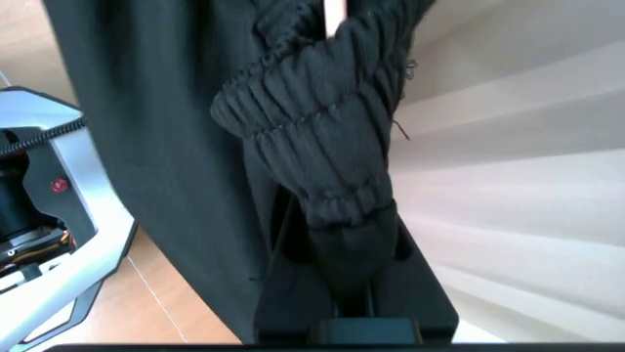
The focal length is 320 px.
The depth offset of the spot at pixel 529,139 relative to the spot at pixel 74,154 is -4.9 inches.
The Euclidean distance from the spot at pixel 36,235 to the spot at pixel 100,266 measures 6.3 inches.
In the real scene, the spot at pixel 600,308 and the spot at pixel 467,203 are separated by 13.0 inches, point to point.
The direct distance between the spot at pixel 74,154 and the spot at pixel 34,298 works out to 12.5 inches.
